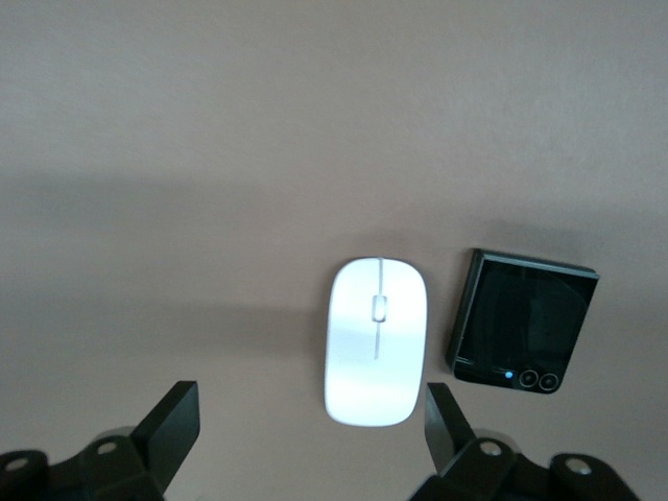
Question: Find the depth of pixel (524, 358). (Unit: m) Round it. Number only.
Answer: 0.25

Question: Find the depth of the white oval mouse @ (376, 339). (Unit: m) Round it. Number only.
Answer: 0.23

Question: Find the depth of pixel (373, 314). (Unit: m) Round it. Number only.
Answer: 0.23

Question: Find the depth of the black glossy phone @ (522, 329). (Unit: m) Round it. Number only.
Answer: 0.24

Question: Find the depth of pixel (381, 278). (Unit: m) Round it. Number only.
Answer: 0.23

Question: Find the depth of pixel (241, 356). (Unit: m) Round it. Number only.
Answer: 0.26

